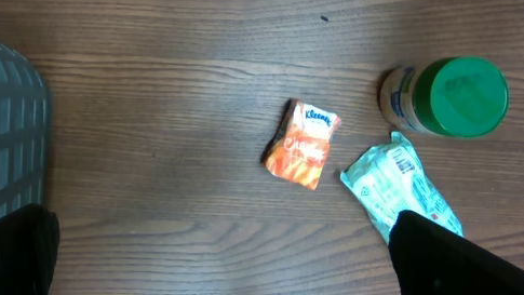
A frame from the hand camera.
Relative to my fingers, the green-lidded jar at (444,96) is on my right.
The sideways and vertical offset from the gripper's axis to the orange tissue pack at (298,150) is 7 cm to the right and 11 cm down.
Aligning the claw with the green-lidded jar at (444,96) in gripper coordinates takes 18 cm to the right and 5 cm down.
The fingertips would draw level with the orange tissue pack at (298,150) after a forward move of 20 cm.
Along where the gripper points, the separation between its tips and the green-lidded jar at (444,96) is 18 cm.
